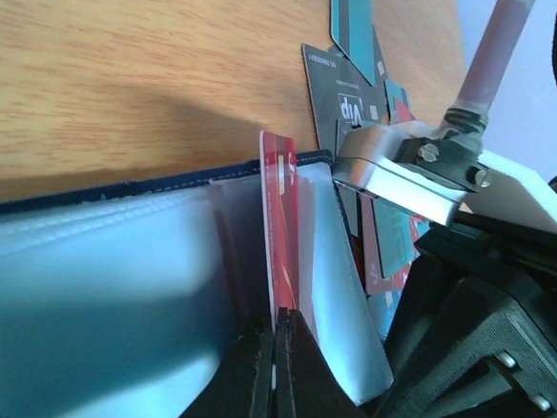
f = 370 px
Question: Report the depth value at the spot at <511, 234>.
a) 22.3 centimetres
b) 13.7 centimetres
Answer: b

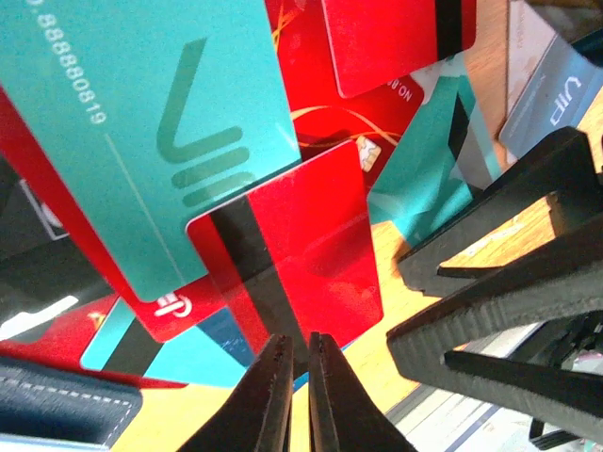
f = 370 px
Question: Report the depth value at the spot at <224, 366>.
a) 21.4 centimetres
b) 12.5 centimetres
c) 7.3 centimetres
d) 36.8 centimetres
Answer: b

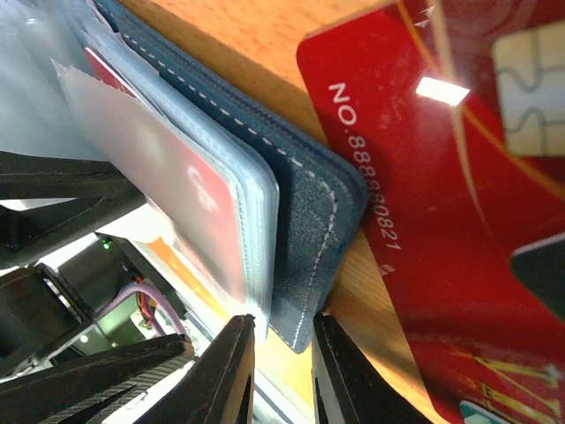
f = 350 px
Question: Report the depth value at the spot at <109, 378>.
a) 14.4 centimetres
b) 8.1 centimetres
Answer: b

